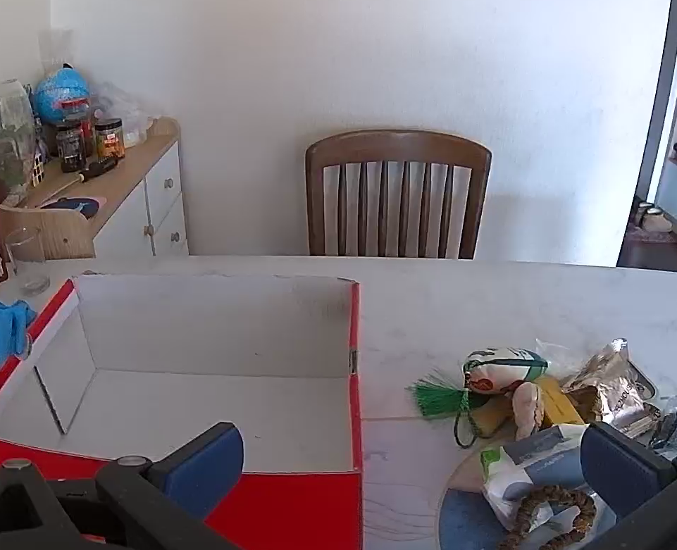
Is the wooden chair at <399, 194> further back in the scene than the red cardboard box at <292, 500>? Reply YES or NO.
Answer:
YES
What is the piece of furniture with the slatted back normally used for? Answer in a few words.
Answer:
Sitting on
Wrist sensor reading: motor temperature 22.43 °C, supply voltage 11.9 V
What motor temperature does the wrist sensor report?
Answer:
The motor temperature is 22.43 °C.
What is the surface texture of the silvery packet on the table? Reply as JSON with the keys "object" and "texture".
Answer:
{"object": "silvery packet", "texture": "crumpled and shiny"}
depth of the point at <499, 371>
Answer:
43.3 cm
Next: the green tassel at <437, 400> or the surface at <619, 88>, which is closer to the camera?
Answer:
the green tassel at <437, 400>
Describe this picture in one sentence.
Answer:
An open red box with a white inside sits on a pale table beside a pile of small items, with a wooden chair and a small cabinet against the wall behind and dark gripper fingers in the foreground.
